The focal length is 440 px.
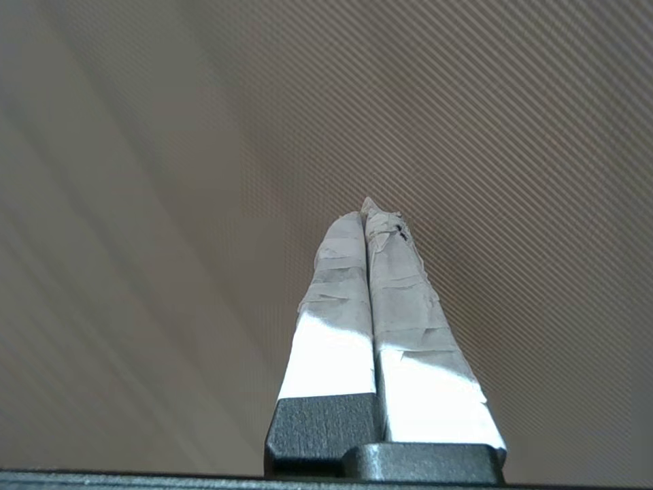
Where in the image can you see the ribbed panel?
[537,169]

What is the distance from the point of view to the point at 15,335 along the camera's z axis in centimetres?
39.8

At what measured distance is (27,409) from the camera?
1.685ft

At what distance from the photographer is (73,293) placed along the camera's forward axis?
320 mm

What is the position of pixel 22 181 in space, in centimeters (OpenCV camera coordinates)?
(-18.3, -3.8, 26.3)

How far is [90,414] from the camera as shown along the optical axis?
44.1 centimetres

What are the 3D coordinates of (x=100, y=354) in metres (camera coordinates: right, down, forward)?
(-0.188, 0.091, 0.363)

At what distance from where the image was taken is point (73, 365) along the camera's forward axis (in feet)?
1.28

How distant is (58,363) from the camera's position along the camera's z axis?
40.0 cm

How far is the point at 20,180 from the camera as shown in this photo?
0.862 ft

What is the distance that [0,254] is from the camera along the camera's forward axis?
0.32 meters
